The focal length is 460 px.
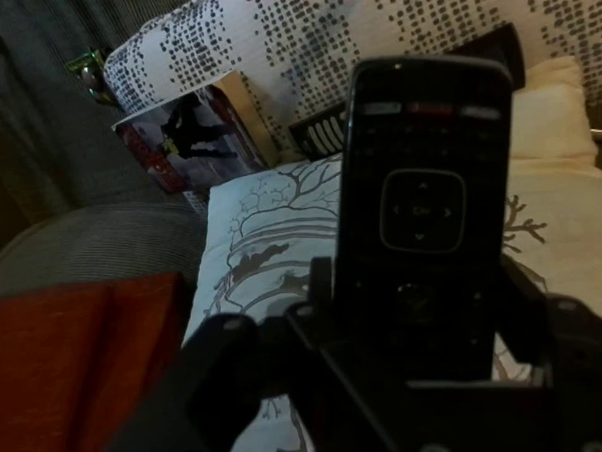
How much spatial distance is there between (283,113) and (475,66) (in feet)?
1.23

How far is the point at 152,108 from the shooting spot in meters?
0.52

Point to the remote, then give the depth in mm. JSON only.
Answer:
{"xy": [424, 207], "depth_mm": 137}

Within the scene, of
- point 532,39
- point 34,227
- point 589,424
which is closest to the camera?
point 589,424

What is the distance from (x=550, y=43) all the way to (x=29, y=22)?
2.390 feet

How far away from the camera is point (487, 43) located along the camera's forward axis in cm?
40.1

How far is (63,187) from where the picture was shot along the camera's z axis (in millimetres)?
891

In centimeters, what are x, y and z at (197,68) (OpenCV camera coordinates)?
(-11.1, -17.0, 50.7)

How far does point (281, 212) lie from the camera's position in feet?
1.44

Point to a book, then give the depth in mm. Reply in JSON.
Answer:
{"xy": [192, 144], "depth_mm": 525}

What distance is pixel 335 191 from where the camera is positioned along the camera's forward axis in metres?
0.43

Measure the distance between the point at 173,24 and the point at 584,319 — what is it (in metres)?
0.52

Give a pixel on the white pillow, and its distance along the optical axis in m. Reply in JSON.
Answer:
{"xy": [599, 252], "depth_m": 0.313}

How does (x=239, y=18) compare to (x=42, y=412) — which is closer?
(x=239, y=18)

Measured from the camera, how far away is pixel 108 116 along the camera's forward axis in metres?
0.78

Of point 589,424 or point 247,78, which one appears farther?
point 247,78

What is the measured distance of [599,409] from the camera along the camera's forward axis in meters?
0.08

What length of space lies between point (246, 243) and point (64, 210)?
637 millimetres

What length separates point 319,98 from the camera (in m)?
0.47

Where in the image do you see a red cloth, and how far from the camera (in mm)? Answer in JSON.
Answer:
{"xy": [47, 352], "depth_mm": 552}

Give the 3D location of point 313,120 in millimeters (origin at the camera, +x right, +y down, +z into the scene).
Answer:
(13, -110, 481)
